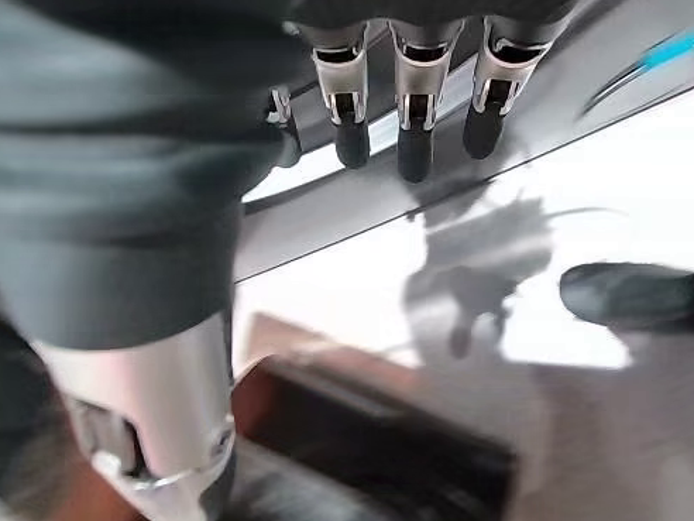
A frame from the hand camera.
i need the depth for point (411,254)
0.590 m

Point (287,247) or point (342,14): which one is farther away from the camera?
Point (287,247)

Let me know whether point (216,276) is farther from the camera than 0.026 m. (yes/no)
Yes

At what distance from the camera does point (361,338) appear?
0.601 m

How far does point (450,290) lie from the point of view of this shot?
0.568 m

how far point (535,213) from point (342,14)
0.524 m

How far into the scene is point (535,213), counting from the camera?
0.543 m

distance point (216,276) and point (287,247)
0.480 m

